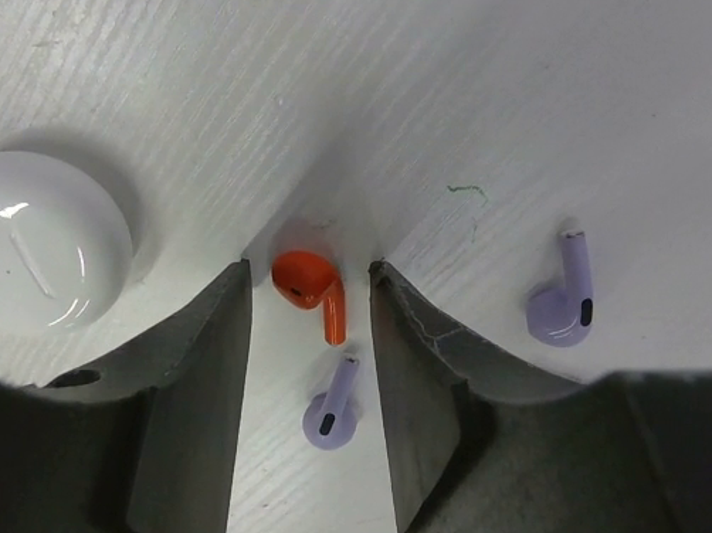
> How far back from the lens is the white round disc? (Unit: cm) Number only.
12.7
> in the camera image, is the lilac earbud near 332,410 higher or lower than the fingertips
lower
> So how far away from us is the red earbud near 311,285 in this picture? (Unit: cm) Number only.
14.6
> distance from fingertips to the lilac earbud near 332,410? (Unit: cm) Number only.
4.2
